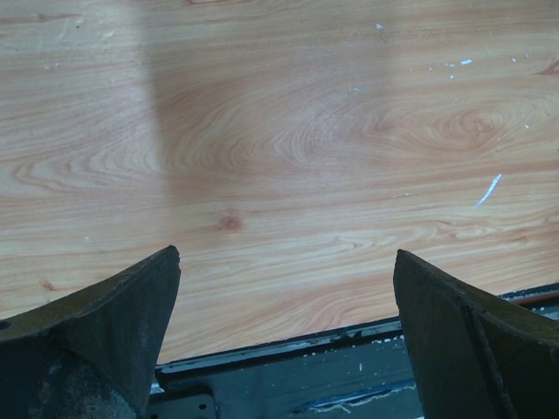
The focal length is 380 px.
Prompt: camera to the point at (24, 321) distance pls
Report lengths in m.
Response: I'd estimate 0.078 metres.

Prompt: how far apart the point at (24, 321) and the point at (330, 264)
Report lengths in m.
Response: approx 0.242 metres

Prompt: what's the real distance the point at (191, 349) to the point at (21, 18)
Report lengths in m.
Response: Straight line: 0.247 metres.

